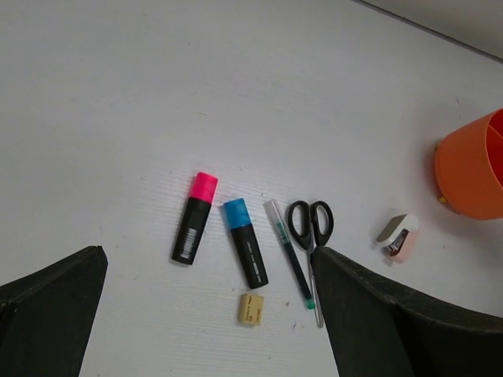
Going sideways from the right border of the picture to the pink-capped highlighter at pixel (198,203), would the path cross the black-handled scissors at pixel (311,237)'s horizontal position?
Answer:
Yes
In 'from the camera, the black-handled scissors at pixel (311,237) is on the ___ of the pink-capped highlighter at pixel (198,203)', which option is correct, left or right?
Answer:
Right
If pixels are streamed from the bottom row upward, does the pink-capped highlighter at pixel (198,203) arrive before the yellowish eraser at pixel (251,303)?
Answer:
No
